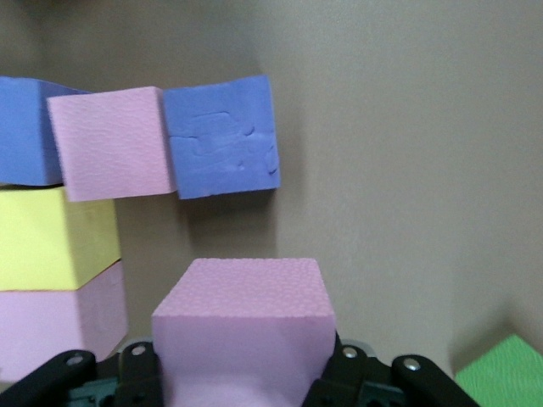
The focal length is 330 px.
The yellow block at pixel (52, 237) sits 19.6 centimetres from the camera.
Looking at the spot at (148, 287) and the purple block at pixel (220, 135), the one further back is the spot at (148, 287).
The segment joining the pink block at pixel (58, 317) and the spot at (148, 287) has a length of 6.7 centimetres.
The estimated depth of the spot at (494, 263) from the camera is 25.3 centimetres.
